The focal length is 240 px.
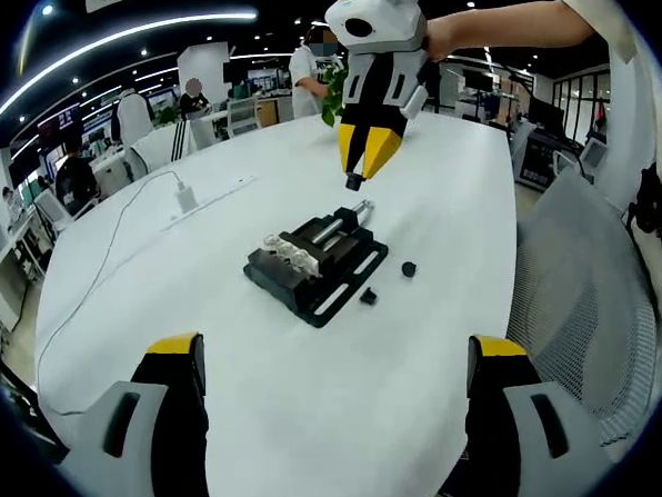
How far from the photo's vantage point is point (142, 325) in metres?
0.223

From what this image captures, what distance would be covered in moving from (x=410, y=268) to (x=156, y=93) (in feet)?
20.386

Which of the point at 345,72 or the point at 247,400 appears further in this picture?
the point at 345,72

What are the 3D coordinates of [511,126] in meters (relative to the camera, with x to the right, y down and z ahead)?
(3.677, -2.431, 3.223)

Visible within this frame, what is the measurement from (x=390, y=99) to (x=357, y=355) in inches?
9.08

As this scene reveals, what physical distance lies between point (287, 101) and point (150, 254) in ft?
16.429

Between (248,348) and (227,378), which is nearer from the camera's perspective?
(227,378)

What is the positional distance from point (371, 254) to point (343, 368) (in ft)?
0.533

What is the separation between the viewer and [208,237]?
1.201ft

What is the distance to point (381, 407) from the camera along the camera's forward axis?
16.4cm

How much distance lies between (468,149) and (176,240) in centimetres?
95.6

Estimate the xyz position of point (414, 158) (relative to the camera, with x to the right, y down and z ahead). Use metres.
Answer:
(0.245, -0.261, 0.620)

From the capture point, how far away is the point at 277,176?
55.2 centimetres

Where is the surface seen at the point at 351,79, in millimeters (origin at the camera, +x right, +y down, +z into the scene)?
(20, -163, 185)

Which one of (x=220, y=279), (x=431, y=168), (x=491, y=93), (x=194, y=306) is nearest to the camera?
(x=194, y=306)

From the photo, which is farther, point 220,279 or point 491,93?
point 491,93

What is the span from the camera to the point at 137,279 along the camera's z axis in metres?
0.287

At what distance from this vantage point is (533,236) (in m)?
0.282

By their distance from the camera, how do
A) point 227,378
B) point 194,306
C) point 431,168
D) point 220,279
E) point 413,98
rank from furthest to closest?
point 431,168 → point 220,279 → point 194,306 → point 227,378 → point 413,98

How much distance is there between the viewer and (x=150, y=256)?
0.332 meters

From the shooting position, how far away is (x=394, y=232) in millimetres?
348

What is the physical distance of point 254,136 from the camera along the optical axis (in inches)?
39.07

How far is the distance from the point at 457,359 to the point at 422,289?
0.096 m
